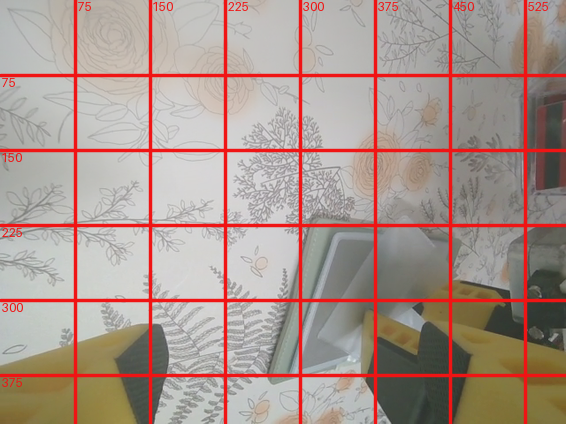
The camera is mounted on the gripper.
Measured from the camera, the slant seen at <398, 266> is 22.6 centimeters away.
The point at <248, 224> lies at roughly 17.0 centimeters from the camera.
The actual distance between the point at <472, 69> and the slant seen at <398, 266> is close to 14.4 centimeters.
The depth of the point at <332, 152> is 18.6 centimeters.
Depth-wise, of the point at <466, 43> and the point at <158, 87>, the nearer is the point at <158, 87>.
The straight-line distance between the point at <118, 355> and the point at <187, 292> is 9.1 centimeters.
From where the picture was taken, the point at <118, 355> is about 7.2 centimeters away.
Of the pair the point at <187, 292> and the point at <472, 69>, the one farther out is the point at <472, 69>.
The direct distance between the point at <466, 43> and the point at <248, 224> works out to 18.6 centimeters.
